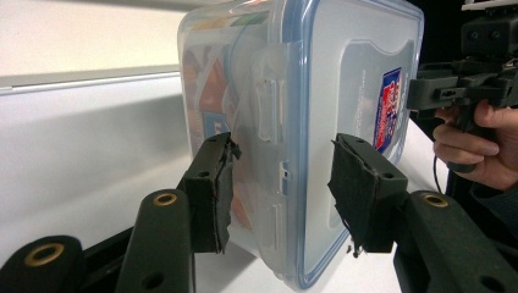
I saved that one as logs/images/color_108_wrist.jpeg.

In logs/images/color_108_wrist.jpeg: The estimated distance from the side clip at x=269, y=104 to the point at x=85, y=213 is 0.121 meters.
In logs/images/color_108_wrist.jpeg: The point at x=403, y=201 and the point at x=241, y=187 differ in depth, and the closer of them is the point at x=403, y=201.
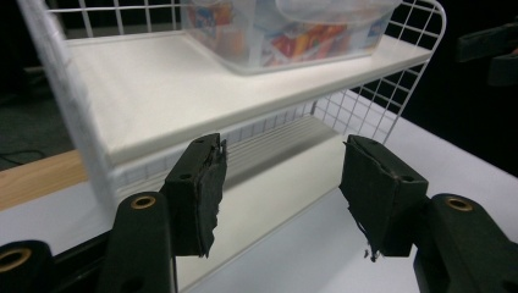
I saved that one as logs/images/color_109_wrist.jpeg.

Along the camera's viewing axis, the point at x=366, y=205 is 0.089 meters out.
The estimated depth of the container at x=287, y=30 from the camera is 0.198 meters.
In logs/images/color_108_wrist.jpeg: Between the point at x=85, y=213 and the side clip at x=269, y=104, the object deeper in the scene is the point at x=85, y=213.
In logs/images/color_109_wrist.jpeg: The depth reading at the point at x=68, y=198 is 0.321 meters.
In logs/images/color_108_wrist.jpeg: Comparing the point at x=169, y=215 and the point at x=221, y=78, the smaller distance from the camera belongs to the point at x=169, y=215.
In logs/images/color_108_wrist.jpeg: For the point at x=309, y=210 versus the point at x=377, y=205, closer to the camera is the point at x=377, y=205.
